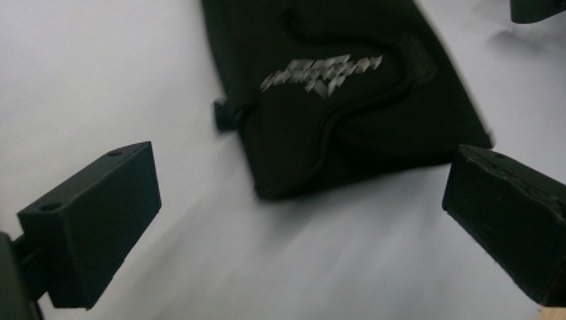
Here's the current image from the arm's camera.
Q: Tell me the distance from the camera to the surface at (142, 118).
A: 13.8 cm
Q: How far is the surface at (224, 268) to the surface at (358, 212)?
A: 6.1 cm
Q: Checking: how far is the surface at (42, 151) from my camera right now?
A: 12.8 cm
Q: Would the surface at (358, 212) be more than 9 cm from the camera in this shot? Return a boolean.
A: true
Q: How far is the surface at (224, 268) from where the picture was taken?
A: 11.5 cm
